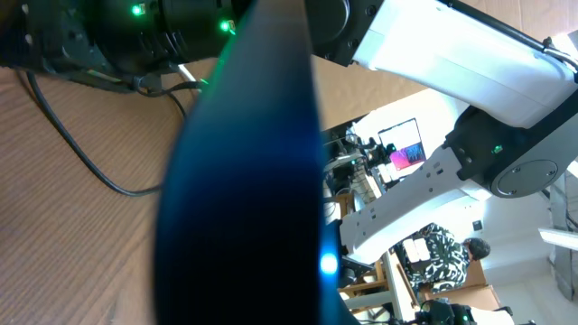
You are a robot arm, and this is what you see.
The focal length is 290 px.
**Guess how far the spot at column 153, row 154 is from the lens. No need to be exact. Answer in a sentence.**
I'd estimate 36 cm.

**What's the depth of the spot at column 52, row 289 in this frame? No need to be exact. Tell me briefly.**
Depth: 22 cm.

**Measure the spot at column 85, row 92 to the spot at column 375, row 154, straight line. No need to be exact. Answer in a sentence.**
That's roughly 233 cm.

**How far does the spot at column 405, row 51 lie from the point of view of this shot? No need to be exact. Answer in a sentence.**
It's 20 cm away.

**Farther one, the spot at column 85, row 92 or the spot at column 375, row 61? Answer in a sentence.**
The spot at column 85, row 92 is deeper.

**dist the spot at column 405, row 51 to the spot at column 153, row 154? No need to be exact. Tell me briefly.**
About 30 cm.

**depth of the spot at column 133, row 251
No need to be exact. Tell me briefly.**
29 cm, roughly.

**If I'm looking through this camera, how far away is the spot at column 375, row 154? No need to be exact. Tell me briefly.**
244 cm.

